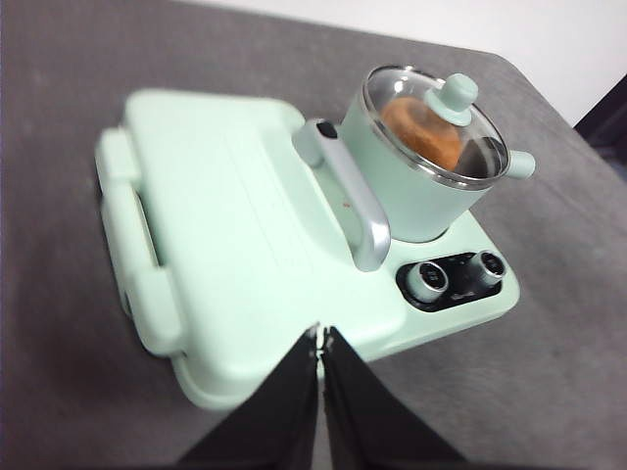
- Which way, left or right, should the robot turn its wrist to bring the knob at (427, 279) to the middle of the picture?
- right
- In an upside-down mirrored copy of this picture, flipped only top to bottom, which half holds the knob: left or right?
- right
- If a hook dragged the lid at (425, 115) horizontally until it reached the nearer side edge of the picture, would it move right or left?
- right
